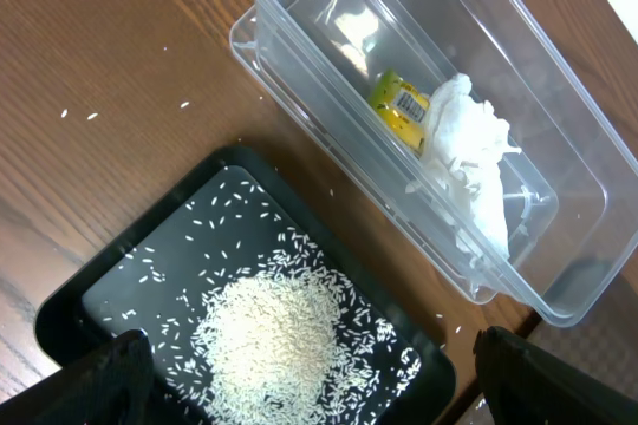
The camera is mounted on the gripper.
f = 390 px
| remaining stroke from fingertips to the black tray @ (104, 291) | 0.156 m. |
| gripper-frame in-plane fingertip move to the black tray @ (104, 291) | 0.152 m to the left, 0.103 m down. |
